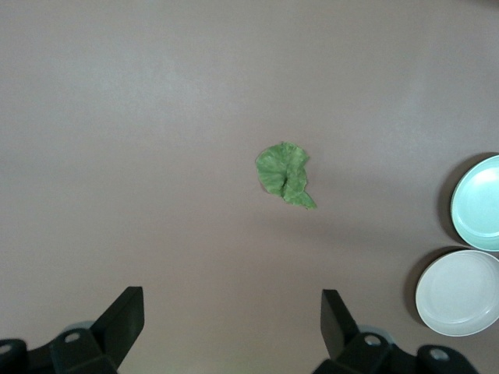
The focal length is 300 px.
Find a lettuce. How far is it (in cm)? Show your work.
Location: (286, 175)
Edge pixels: (280, 143), (288, 203)
Span in pixels = sqrt((288 - 280)**2 + (203 - 143)**2) = 61 px
Real span ~ 11.9 cm
Depth = focal length * real span / span in pixels = 300 * 11.9 / 61 = 58.5 cm
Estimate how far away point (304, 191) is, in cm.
60.3
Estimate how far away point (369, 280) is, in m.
0.644
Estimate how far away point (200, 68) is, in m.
0.559
